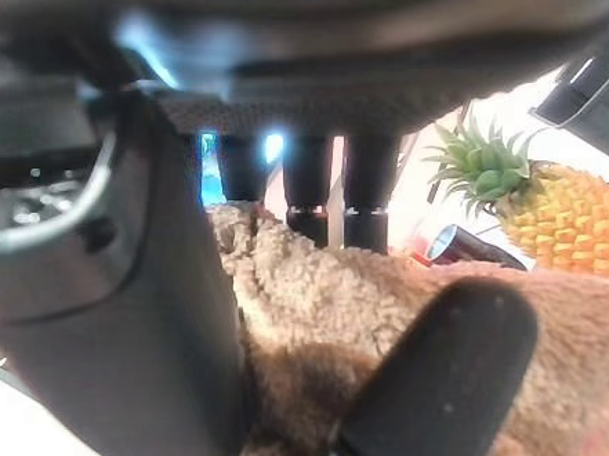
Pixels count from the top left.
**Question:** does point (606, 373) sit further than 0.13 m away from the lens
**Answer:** no

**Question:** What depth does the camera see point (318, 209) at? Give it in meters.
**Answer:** ~0.150 m

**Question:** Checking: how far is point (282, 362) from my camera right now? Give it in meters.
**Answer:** ~0.086 m

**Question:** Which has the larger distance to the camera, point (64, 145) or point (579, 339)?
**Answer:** point (579, 339)

